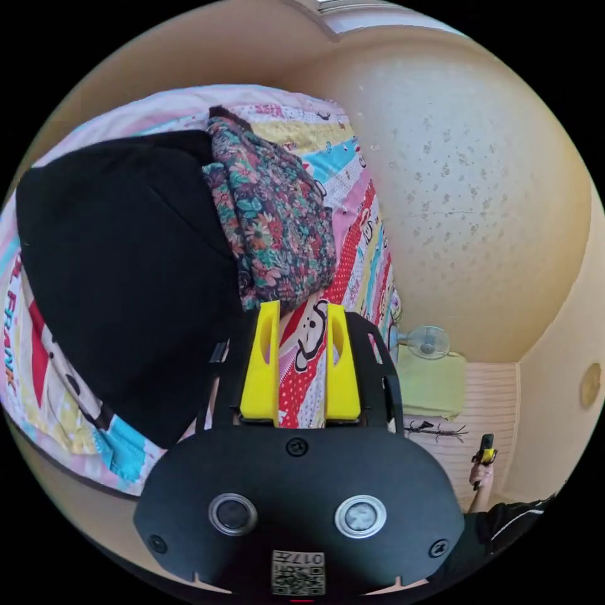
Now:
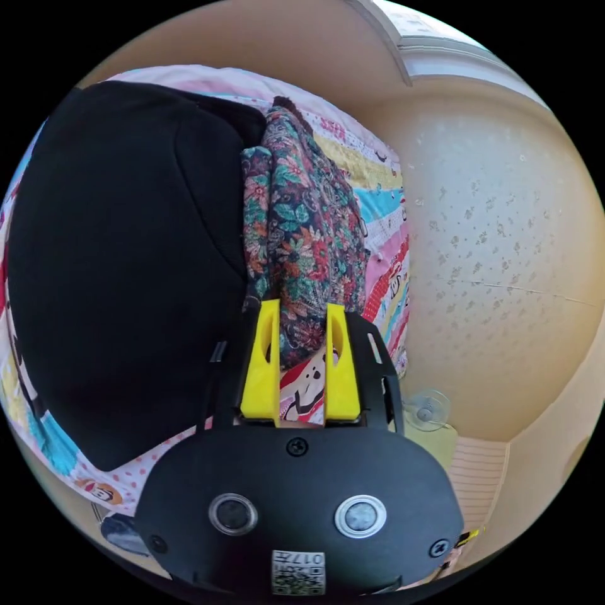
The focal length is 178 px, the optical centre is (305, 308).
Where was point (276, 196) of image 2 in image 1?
[236, 196]
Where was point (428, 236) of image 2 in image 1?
[391, 177]
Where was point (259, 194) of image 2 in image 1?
[225, 199]
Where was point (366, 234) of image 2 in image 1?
[325, 193]
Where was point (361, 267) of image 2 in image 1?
[324, 225]
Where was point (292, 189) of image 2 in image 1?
[246, 187]
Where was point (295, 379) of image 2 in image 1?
[294, 330]
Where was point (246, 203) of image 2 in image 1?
[217, 208]
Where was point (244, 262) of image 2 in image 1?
[229, 250]
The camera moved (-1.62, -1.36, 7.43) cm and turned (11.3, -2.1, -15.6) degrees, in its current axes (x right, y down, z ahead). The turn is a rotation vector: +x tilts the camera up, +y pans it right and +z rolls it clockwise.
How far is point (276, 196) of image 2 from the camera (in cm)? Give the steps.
Same point in image 1: (236, 196)
Lens distortion: too large to triangulate
Estimated depth ~ 14.7 cm
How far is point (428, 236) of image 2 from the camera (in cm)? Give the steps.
Same point in image 1: (391, 177)
Lens distortion: too large to triangulate
Estimated depth ~ 98.9 cm
